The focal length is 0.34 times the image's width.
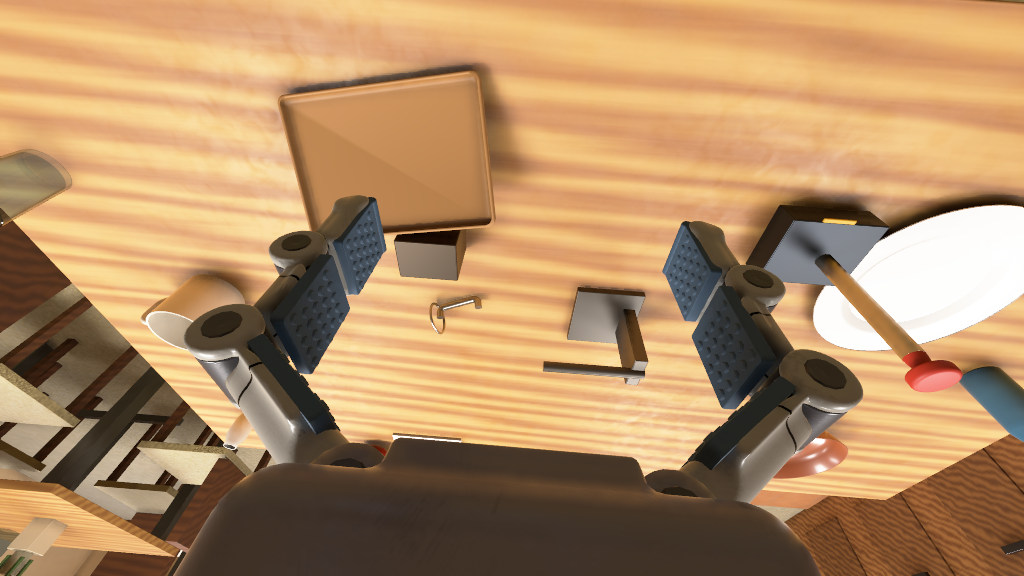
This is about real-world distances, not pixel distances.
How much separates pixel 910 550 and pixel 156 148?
3.654 m

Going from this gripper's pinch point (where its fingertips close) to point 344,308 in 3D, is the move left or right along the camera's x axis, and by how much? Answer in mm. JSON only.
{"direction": "left", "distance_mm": 57}

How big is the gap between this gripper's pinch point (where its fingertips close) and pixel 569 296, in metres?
0.499

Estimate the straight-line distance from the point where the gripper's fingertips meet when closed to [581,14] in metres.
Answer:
0.355

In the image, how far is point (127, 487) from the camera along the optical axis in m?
2.237

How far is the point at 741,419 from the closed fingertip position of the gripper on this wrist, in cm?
8.9

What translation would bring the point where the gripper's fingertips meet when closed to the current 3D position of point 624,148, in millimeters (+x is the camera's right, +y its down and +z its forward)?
(133, -152, 323)

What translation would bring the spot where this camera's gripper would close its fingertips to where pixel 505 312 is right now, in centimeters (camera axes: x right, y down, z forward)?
(-1.7, 6.3, 52.3)

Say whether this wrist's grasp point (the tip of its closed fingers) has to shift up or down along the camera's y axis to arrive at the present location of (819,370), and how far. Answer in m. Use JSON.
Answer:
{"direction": "down", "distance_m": 0.038}

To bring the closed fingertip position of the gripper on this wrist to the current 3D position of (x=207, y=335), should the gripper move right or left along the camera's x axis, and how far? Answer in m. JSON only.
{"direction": "left", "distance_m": 0.070}

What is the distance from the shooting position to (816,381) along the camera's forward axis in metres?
0.080

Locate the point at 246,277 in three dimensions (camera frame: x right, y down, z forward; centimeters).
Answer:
(-45.5, -1.8, 64.3)

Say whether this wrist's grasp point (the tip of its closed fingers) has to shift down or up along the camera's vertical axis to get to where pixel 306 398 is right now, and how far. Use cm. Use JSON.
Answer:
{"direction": "down", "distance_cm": 4.1}

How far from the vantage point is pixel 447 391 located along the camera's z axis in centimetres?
83.6

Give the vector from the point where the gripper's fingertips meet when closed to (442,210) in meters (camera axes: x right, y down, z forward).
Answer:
(-0.091, -0.076, 0.325)

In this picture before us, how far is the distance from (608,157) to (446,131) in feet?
0.659

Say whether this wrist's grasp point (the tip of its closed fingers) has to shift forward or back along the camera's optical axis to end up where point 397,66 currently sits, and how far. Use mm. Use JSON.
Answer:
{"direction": "forward", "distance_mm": 279}

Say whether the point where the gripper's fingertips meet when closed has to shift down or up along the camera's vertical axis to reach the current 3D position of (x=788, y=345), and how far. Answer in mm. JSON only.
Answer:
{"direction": "down", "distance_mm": 34}

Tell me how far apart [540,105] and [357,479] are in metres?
0.456

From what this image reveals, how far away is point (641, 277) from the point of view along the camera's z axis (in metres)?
0.593
